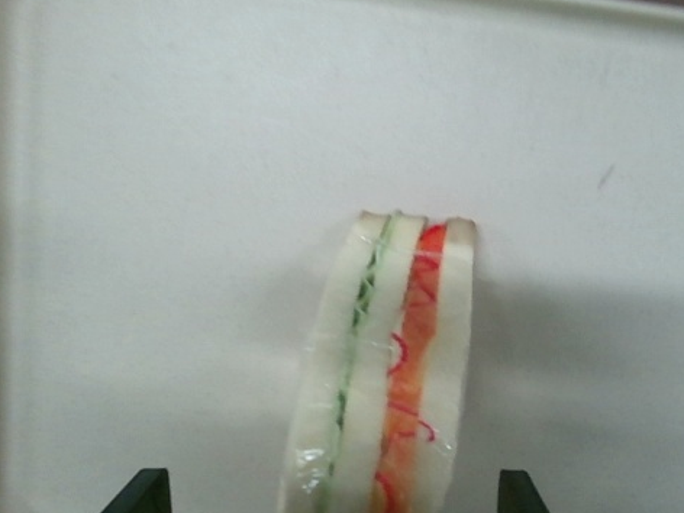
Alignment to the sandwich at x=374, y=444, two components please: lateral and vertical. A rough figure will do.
right by 0.01 m; up by 0.01 m
